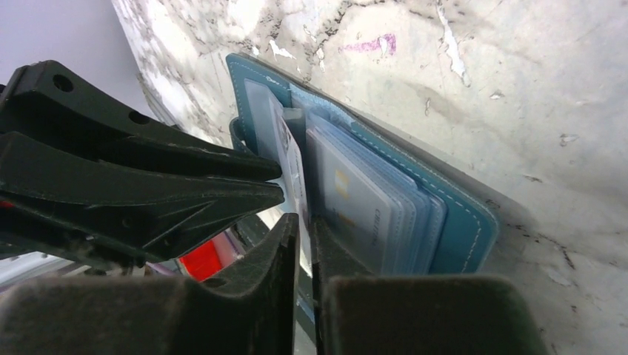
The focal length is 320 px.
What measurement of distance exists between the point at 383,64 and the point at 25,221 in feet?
0.525

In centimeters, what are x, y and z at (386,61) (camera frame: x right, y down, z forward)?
(2.1, -3.6, 9.6)

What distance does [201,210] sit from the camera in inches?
6.82

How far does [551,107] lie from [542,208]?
2.5cm

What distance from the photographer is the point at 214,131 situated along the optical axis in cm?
30.3

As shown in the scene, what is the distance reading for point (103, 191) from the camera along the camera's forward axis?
0.133 metres

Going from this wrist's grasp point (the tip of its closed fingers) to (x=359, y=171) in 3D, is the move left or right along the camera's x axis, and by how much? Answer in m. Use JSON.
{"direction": "right", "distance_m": 0.020}

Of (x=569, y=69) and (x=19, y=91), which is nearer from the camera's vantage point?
(x=569, y=69)

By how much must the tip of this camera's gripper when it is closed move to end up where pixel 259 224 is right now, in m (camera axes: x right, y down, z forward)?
(-0.051, 0.027, 0.175)

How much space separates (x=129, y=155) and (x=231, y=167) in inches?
1.98

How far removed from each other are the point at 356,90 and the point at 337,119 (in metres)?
0.014

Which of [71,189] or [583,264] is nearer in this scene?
[583,264]

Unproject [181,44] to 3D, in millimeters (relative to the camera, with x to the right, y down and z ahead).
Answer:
(-113, -114, 270)

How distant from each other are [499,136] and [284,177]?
119mm

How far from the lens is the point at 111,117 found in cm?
14.8

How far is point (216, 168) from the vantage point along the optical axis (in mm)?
176

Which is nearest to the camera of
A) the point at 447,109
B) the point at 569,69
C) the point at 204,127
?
the point at 569,69

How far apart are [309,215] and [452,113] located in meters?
0.083

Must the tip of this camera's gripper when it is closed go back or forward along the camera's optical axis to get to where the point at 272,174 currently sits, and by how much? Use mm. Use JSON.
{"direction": "forward", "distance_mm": 35}

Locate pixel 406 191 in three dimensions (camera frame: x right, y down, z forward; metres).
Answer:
(0.028, 0.004, 0.098)

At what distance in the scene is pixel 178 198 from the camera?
0.150m

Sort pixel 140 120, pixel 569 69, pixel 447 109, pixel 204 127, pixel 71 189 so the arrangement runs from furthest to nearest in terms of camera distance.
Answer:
pixel 204 127 > pixel 140 120 > pixel 71 189 > pixel 447 109 > pixel 569 69

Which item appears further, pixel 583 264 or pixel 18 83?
pixel 18 83

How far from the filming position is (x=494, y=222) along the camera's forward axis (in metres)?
0.084

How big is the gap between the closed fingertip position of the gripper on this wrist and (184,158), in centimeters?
7.2

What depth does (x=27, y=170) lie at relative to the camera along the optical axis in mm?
115

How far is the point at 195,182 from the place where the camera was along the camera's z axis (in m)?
0.157
